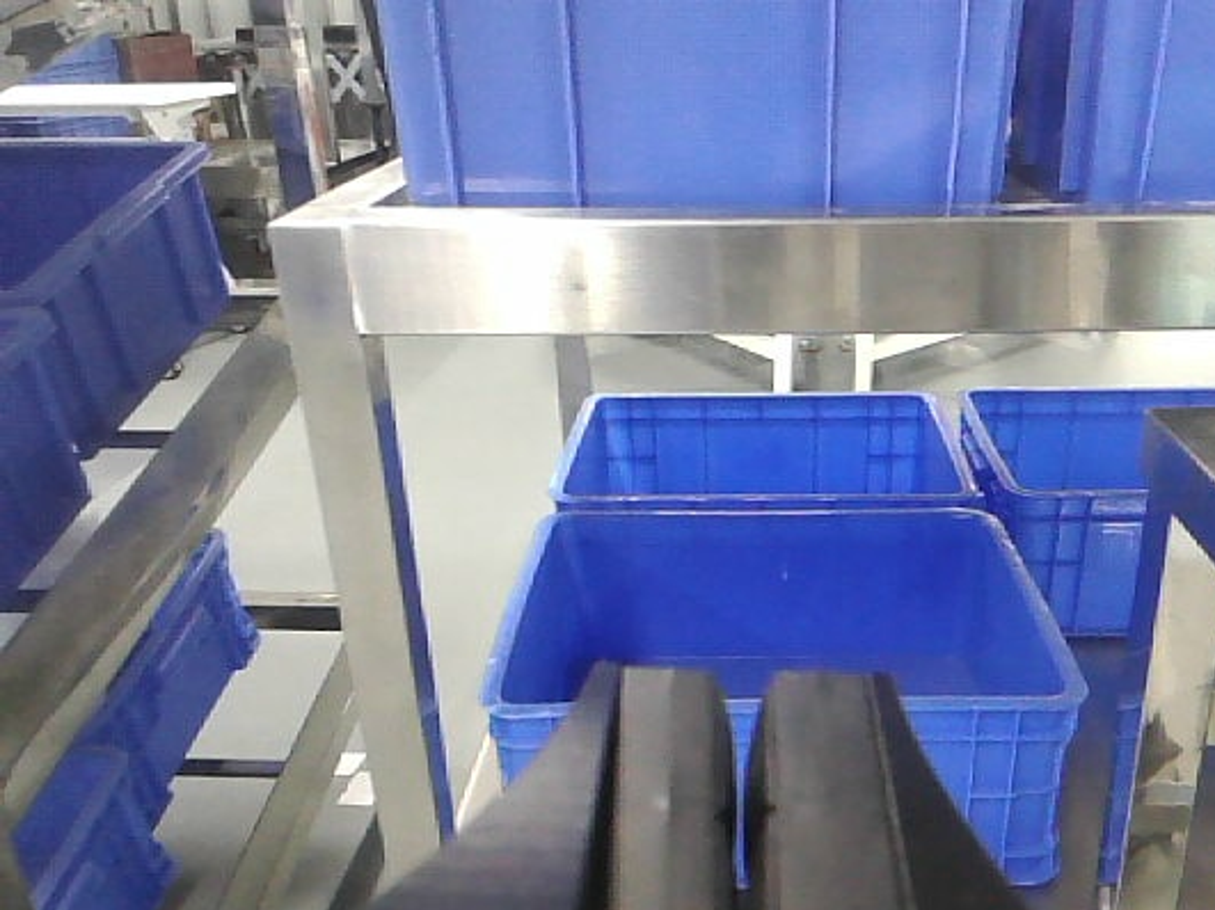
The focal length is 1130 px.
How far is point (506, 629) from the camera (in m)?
0.879
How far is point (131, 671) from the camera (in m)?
1.139
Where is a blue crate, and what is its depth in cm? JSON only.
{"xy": [744, 595], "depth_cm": 109.8}
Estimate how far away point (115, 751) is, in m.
1.052
